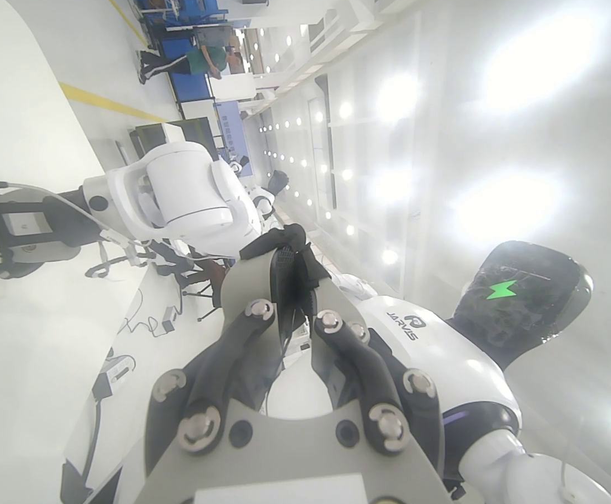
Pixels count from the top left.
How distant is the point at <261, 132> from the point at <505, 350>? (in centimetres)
Roughly 781.9 cm.

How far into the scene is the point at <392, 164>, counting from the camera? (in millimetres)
About 5106 mm from the camera.

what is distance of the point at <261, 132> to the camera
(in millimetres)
The depth is 7205 mm.

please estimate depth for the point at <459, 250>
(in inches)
Estimated at 172.3 in.

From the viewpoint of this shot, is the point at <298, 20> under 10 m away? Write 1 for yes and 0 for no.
1

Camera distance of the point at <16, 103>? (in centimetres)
41.9 cm, roughly.

